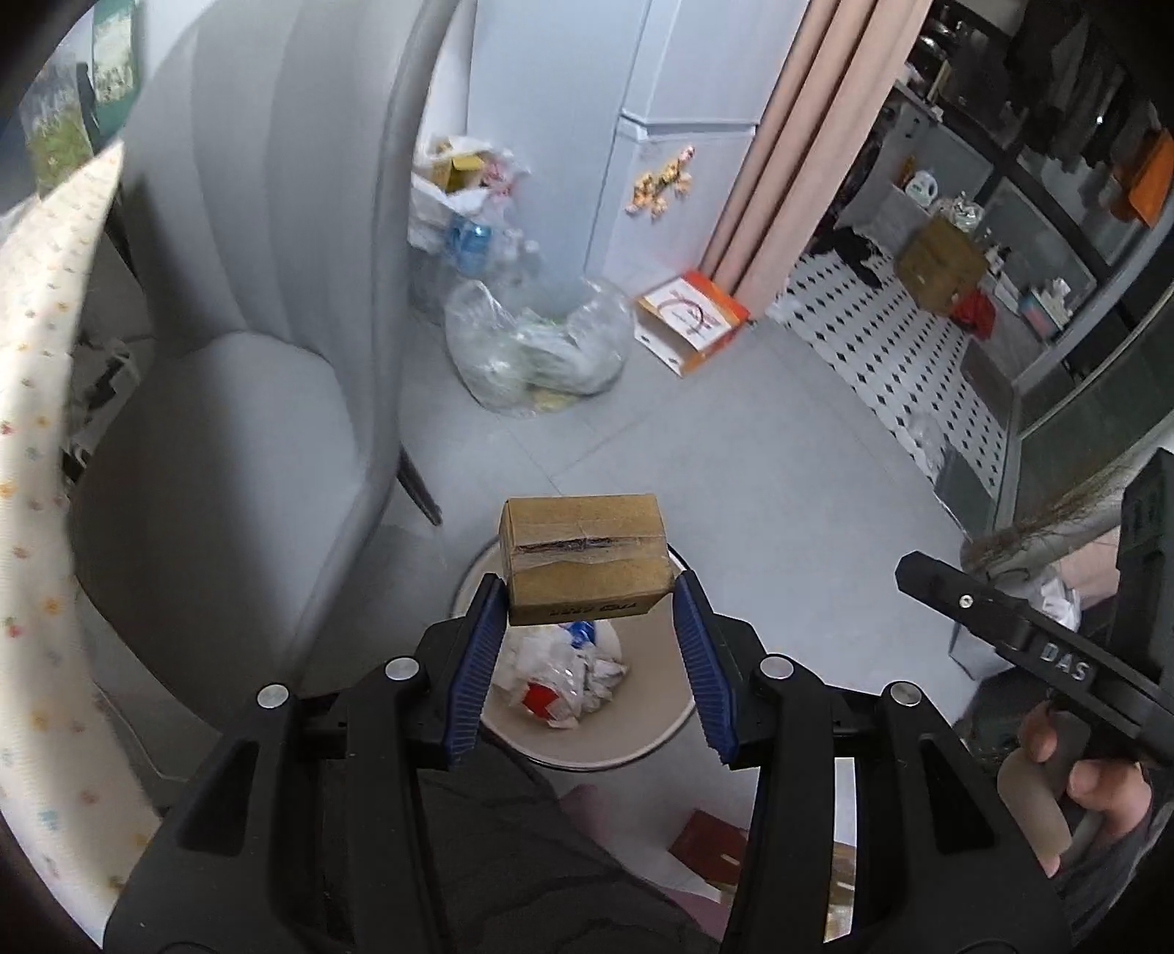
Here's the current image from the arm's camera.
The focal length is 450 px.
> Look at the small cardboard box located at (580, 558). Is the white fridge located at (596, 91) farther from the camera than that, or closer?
farther
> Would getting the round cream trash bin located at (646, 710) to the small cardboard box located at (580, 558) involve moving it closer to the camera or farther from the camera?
closer
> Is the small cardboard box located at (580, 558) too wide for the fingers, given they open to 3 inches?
no
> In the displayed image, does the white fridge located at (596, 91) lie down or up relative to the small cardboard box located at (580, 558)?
up
